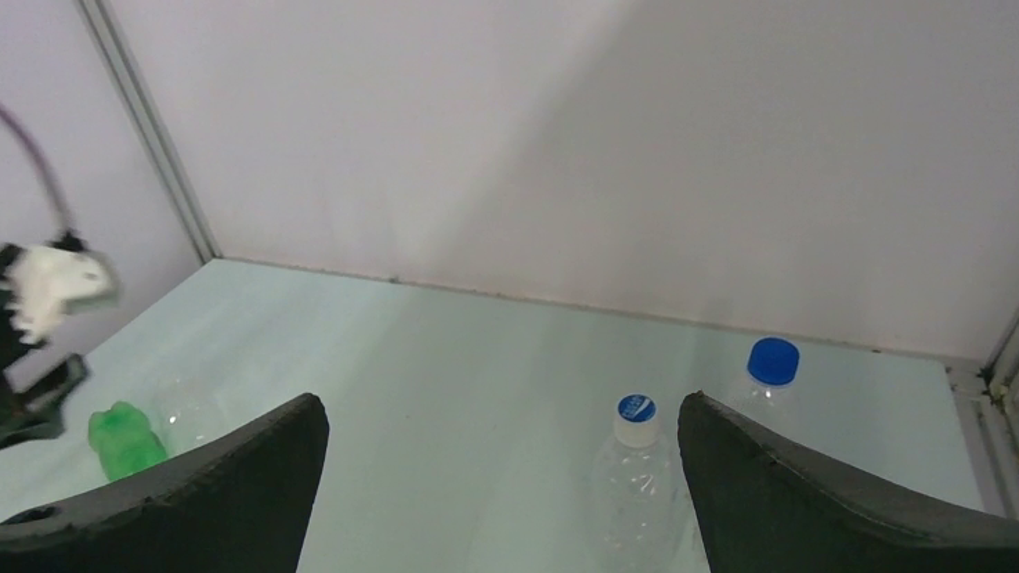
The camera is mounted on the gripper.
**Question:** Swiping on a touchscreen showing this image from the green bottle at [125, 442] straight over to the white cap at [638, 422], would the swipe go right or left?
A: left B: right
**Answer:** B

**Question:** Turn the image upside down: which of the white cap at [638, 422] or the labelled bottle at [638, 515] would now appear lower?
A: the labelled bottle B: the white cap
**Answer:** B

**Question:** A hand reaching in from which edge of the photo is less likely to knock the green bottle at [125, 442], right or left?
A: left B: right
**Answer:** B

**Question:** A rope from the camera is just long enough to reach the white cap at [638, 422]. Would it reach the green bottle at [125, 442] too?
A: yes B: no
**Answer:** B

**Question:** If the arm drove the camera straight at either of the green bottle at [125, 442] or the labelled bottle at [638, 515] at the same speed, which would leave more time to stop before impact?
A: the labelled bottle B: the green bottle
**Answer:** B

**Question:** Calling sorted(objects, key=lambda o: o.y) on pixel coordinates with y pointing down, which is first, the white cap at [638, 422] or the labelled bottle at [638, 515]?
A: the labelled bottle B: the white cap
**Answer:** B

